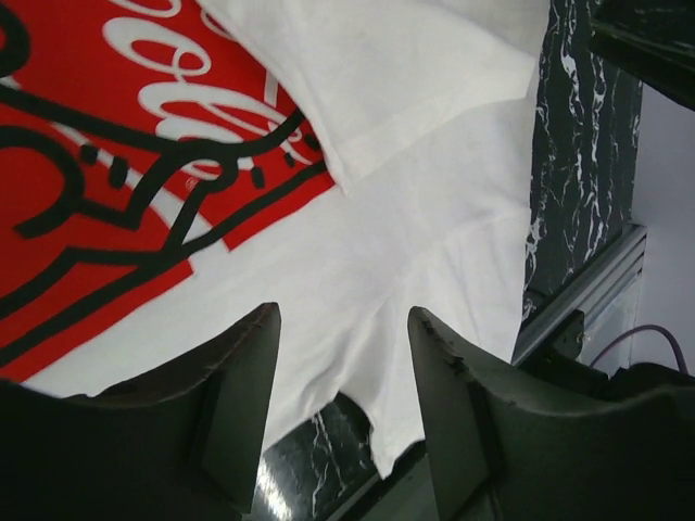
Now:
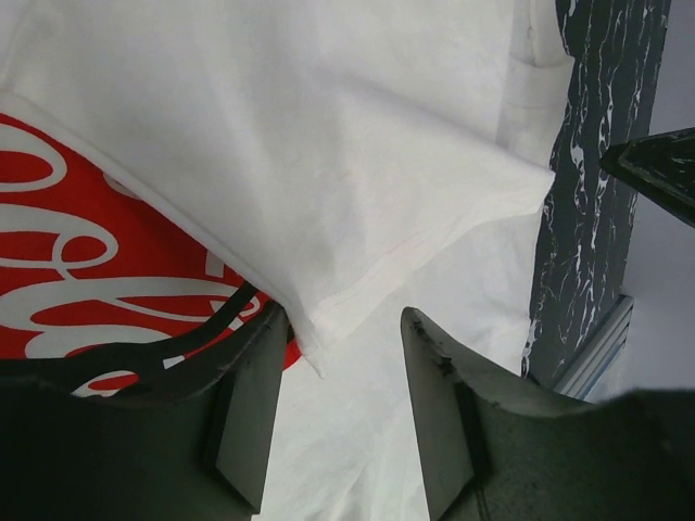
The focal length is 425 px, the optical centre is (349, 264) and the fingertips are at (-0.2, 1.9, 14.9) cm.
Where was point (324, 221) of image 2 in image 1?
[346, 73]
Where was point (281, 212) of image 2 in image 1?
[317, 59]
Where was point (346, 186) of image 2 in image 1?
[362, 44]
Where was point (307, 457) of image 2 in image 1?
[341, 278]
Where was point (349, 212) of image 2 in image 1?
[365, 69]
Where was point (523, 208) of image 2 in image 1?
[513, 93]
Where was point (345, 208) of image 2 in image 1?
[362, 66]
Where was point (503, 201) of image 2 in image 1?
[493, 81]
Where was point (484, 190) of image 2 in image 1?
[476, 71]
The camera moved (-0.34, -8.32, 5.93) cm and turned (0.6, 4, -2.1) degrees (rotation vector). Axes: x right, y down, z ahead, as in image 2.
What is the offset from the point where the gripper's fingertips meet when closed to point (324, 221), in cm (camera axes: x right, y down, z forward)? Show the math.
Match in image 1: (346, 73)
Lens distortion: small
With the camera's turn undone = (346, 73) rotated by (-0.6, -4, 2.1) degrees = (323, 77)
Disparity in y = 77 - 221 = -144 px
Pixels from centre = 77 - 264 = -187 px
Depth = (focal length * move down - pixels from centre * move ahead) / disparity = (425 * (-8.32) - (-187) * 5.93) / (-144) = (-3536 - (-1108.91)) / (-144) = -2427.09 / (-144) = 16.9 cm
Right of the camera = (x - centre x) * depth / focal length = (324 - 349) * 16.9 / 425 = -1.0 cm
Down from the camera = (y - centre y) * depth / focal length = (221 - 264) * 16.9 / 425 = -1.7 cm
From the fingertips = (right, down, depth) - fingertips = (-1.0, -1.7, 16.9) - (-0.2, 1.9, 14.9) = (-0.8, -3.6, 2.0) cm
Between the fingers? no
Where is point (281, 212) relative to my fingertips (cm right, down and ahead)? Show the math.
Match in image 1: (317, 59)
Lens distortion: small
With the camera's turn undone = (317, 59) rotated by (-0.6, -4, 2.1) degrees = (295, 61)
Disparity in y = 61 - 212 = -151 px
Pixels from centre = 61 - 264 = -203 px
Depth = (focal length * move down - pixels from centre * move ahead) / disparity = (425 * (-8.32) - (-203) * 5.93) / (-151) = (-3536 - (-1203.79)) / (-151) = -2332.21 / (-151) = 15.4 cm
Right of the camera = (x - centre x) * depth / focal length = (281 - 349) * 15.4 / 425 = -2.5 cm
Down from the camera = (y - centre y) * depth / focal length = (212 - 264) * 15.4 / 425 = -1.9 cm
From the fingertips = (right, down, depth) - fingertips = (-2.5, -1.9, 15.4) - (-0.2, 1.9, 14.9) = (-2.3, -3.8, 0.5) cm
Between the fingers? no
